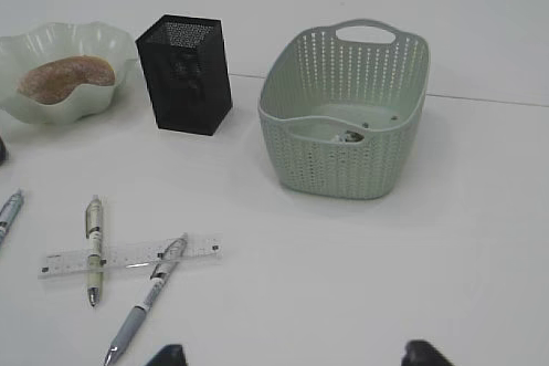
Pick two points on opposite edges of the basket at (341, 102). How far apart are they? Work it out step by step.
Actual span ≈ 15.8 cm
Edges: (261, 89), (418, 123)
Span in the image = √((418 - 261)² + (123 - 89)²) = 161 px
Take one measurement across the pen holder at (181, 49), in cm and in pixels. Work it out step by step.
Actual span ≈ 9.2 cm
Edges: (146, 81), (226, 69)
Span in the image = √((226 - 146)² + (81 - 69)²) = 81 px
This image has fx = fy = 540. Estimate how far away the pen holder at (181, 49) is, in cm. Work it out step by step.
Distance from the camera = focal length · actual span / span in the image = 540 · 9.2 / 81 = 61.3 cm
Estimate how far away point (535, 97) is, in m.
0.669
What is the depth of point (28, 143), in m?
0.649
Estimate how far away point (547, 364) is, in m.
0.408
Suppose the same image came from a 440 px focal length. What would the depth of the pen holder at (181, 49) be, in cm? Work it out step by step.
Distance from the camera = focal length · actual span / span in the image = 440 · 9.2 / 81 = 50.0 cm
